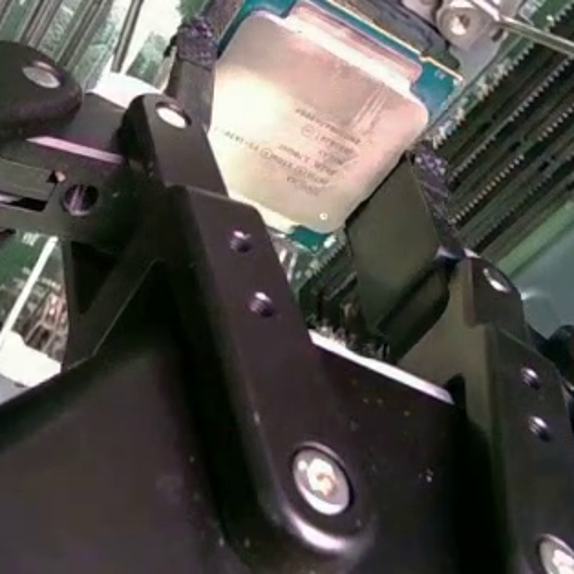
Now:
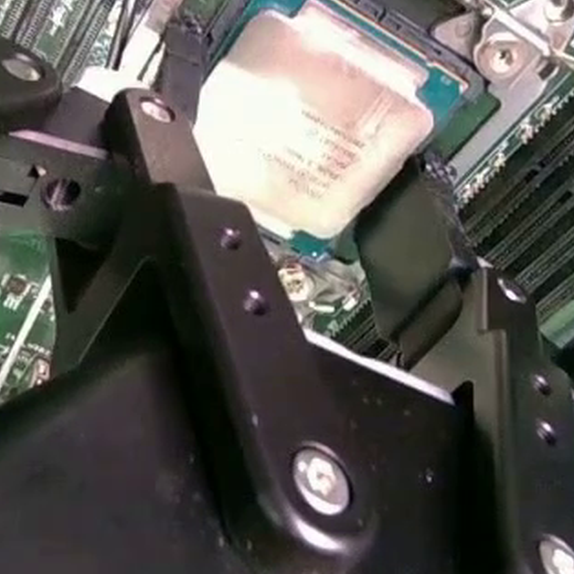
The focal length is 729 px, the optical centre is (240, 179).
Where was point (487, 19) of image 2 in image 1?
out of view
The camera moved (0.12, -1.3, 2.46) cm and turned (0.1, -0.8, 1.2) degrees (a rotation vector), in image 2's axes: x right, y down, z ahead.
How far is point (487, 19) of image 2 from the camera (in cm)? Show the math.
Same point in image 1: out of view, so can't triangulate
Depth ≈ 13.5 cm
